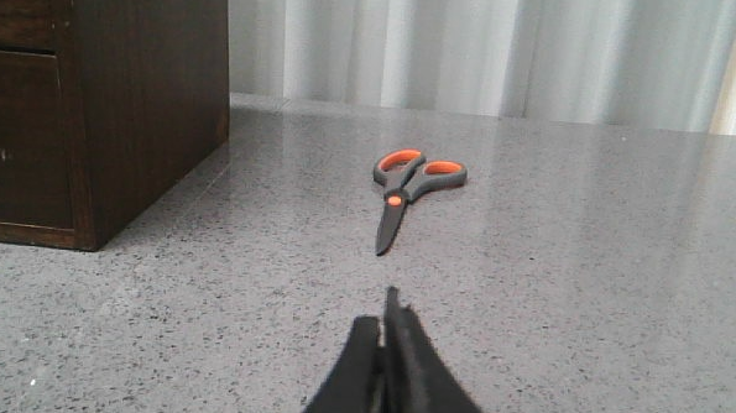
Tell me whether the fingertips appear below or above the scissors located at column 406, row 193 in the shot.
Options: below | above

below

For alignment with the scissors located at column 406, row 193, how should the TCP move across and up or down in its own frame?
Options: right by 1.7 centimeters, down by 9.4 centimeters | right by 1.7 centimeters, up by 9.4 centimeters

right by 1.7 centimeters, down by 9.4 centimeters

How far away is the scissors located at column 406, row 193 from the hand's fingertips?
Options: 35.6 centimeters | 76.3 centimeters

35.6 centimeters

